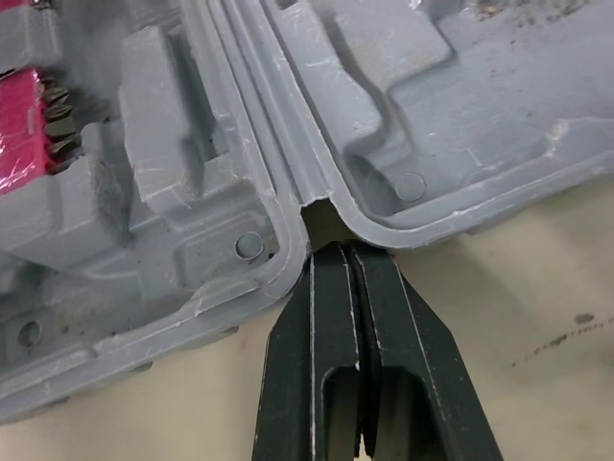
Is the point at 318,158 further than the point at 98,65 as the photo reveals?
No

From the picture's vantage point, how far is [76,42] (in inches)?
5.75

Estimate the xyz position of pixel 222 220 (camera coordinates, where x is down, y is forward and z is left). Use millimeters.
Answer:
(-3, 112, 25)

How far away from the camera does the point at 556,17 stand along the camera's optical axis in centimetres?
10.9

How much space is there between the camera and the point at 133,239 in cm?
11.5

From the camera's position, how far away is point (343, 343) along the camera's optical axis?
6.0 centimetres

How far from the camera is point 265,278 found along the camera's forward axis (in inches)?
3.23

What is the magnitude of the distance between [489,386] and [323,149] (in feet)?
0.243

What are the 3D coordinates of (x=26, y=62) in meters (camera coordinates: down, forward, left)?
(-0.060, 0.133, 0.100)

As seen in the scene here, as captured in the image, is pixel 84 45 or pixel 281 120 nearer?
pixel 281 120

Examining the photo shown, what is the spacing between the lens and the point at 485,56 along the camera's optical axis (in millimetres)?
111

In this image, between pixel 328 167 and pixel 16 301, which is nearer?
pixel 328 167

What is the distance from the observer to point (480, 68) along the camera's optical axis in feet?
0.360

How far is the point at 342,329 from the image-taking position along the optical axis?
0.205 feet

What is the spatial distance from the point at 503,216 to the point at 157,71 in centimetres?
11.1

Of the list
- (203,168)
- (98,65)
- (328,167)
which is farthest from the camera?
(98,65)

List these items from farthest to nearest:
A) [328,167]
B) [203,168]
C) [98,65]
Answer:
1. [98,65]
2. [203,168]
3. [328,167]

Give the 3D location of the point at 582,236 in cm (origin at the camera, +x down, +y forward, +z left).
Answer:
(0.2, 9.8, -7.4)

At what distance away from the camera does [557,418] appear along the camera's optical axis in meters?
0.091

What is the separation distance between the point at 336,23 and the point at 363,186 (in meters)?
0.060

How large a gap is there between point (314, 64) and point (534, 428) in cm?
11.2

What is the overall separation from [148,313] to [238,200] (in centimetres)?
4.2

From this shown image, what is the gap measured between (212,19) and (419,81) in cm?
6.6
